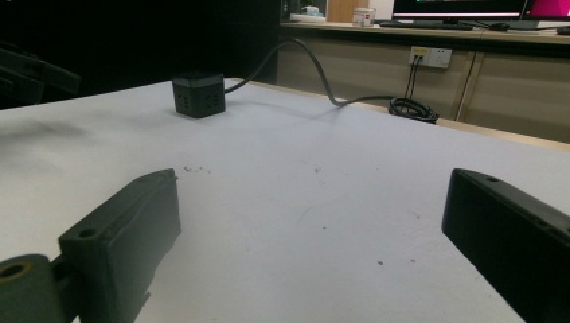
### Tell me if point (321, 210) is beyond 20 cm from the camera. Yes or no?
Yes

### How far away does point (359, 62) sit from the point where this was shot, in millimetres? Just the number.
1533

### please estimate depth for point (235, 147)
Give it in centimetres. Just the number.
34.2

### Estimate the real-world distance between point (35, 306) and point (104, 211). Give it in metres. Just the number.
0.022

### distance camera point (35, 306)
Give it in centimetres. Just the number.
4.7

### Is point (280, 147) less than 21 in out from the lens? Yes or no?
Yes

